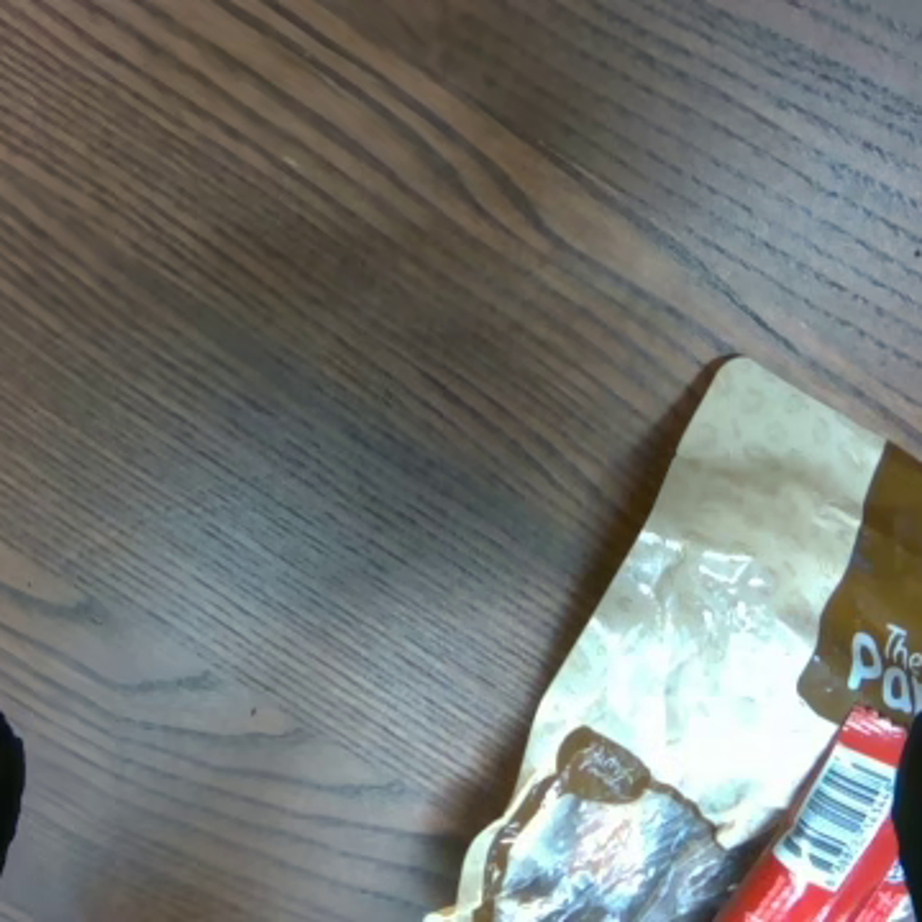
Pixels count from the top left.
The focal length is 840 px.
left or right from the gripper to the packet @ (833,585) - right
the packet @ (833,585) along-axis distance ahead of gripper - 8.5 cm
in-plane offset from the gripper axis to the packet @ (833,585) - right: 8.8 cm, down: 3.4 cm
